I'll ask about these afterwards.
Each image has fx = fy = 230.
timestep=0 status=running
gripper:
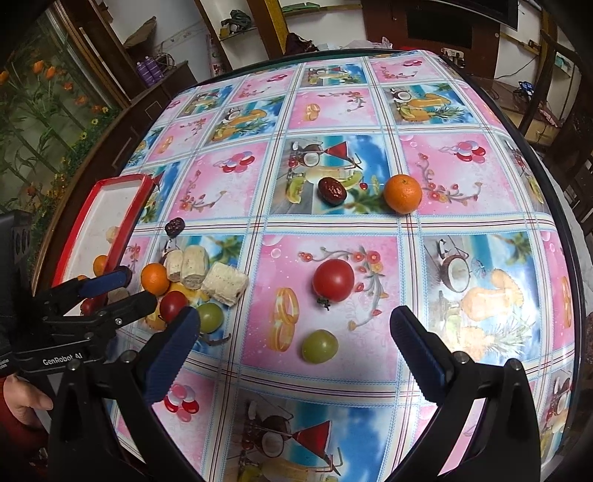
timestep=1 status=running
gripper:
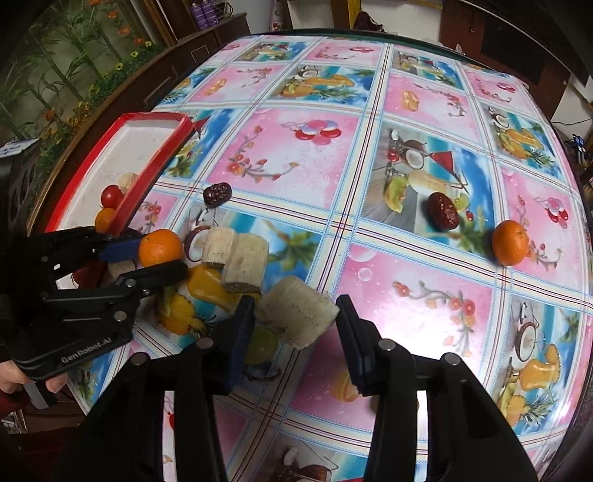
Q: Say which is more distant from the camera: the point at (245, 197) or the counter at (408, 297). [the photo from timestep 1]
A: point at (245, 197)
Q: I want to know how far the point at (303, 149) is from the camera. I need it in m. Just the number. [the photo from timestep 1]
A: 0.200
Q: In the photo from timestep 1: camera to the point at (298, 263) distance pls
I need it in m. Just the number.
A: 0.159
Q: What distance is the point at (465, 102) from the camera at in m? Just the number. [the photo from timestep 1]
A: 0.202
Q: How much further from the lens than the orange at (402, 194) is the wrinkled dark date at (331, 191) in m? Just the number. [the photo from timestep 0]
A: 0.030
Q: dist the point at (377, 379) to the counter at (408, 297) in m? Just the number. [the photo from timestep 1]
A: 0.087
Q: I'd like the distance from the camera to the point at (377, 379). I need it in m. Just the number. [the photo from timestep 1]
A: 0.064
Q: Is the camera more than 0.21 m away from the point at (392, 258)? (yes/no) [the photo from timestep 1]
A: no
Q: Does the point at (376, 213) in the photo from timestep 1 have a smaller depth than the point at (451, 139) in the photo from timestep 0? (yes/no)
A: yes
